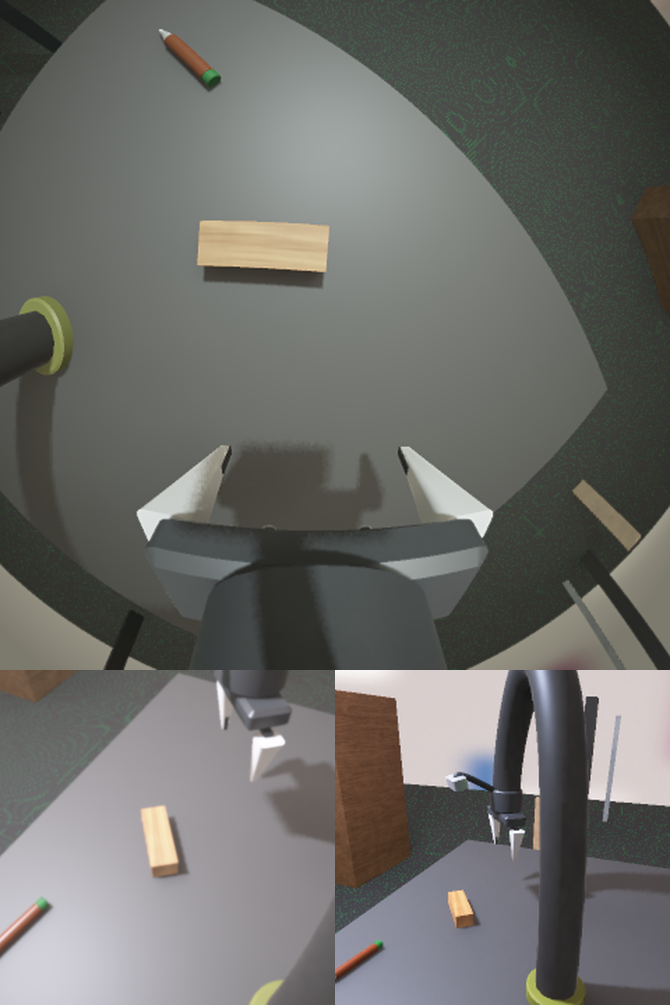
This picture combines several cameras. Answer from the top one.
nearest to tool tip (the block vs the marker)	the block
